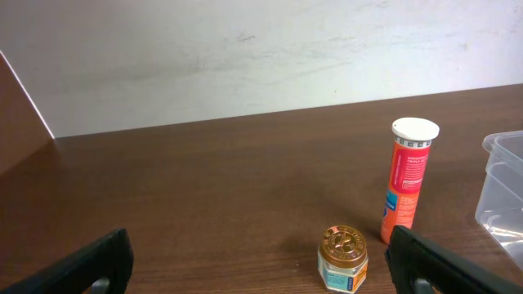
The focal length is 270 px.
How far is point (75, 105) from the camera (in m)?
0.641
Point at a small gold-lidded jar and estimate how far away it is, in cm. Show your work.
Location: (341, 250)
Opposite edges: (318, 259), (367, 259)
Size in the image = 367 - 318 = 49 px
Real size ≈ 4.1 cm
Depth = focal length · real size / size in the image = 270 · 4.1 / 49 = 22.6 cm
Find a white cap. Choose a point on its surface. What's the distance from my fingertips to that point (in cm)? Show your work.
Where the fingertips would meet: pixel (260, 241), depth ≈ 9.5 cm
White cap: pixel (413, 129), depth ≈ 21.9 cm
Ahead = object depth - fingertip depth = 21.9 - 9.5 = 12.4 cm
Right of the fingertips ≈ 12.6 cm
Down from the fingertips ≈ -4.9 cm
Total distance = √(ahead² + right² + down²) = √(12.4² + 12.6² + (-4.9)²) = 18.3 cm
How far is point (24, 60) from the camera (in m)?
0.591
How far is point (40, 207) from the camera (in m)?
0.420
